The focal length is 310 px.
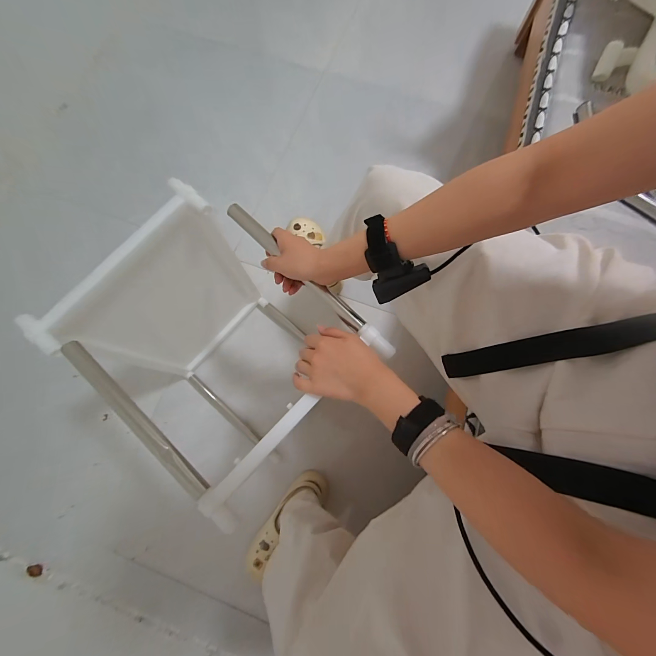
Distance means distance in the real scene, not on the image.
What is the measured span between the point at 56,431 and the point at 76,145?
0.988 m

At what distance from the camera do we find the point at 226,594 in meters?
0.672

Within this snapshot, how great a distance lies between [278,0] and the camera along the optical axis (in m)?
1.410

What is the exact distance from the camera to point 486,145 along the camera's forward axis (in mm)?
1217

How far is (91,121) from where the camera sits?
1088 millimetres

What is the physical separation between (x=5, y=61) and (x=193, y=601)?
63.59 inches

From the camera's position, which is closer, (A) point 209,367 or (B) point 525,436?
(B) point 525,436

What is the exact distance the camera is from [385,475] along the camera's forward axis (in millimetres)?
690

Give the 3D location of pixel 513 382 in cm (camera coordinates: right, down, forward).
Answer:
(21.1, 6.2, 35.2)

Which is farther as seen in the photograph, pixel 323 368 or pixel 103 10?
pixel 103 10

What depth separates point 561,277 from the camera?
0.347 meters

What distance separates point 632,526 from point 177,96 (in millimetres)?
1580

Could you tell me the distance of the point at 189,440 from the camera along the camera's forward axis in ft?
2.579

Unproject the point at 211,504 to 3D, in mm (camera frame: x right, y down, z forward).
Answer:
(-133, 201, 346)

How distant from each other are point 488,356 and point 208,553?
74.2 centimetres

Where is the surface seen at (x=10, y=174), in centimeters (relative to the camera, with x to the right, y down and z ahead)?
(-104.9, -50.5, 100.7)

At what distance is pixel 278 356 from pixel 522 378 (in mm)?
592

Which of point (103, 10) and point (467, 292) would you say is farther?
point (103, 10)

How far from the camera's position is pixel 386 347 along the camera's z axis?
1.292 ft

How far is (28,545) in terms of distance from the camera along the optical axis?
715mm

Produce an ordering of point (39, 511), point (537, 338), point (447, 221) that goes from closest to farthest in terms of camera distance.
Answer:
point (447, 221) < point (537, 338) < point (39, 511)

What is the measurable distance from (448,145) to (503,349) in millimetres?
1165

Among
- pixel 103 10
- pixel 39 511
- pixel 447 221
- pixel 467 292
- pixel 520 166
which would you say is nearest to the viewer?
pixel 520 166
